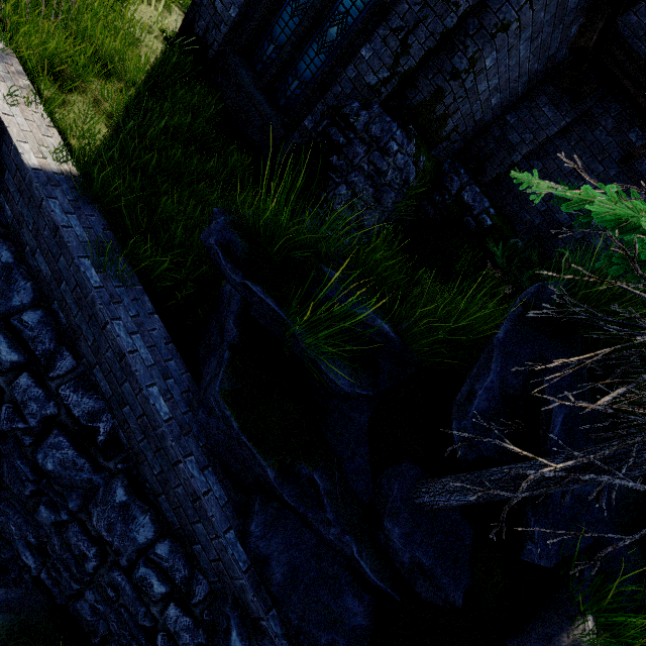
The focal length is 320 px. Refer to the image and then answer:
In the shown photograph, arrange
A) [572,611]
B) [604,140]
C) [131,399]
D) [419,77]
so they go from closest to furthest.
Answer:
[572,611]
[131,399]
[419,77]
[604,140]

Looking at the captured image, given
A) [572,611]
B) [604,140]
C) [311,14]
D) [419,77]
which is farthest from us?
[604,140]

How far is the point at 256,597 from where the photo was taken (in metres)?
2.79

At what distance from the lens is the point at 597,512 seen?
8.67ft

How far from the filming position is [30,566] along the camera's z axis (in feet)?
12.3

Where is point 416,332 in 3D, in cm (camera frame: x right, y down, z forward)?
(106, 11, 368)

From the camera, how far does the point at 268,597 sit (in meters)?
2.86

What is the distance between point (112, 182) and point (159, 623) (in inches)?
182

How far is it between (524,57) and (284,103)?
4551 millimetres

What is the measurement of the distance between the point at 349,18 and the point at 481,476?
7640 mm

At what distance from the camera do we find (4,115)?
347 cm

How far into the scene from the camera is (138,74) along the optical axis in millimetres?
5219

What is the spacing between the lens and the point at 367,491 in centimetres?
304

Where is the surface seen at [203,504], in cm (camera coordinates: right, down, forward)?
(-107, 162, 288)

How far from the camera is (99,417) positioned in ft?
11.2

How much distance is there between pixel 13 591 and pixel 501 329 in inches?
231

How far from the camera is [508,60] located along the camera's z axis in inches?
217

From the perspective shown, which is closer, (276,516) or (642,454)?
(642,454)

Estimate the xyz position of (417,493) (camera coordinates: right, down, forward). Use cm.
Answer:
(84, 152, 289)

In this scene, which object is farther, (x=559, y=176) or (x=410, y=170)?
(x=559, y=176)

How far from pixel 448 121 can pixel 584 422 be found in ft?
19.7

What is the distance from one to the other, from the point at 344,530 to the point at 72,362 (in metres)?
3.30

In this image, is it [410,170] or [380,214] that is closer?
[410,170]
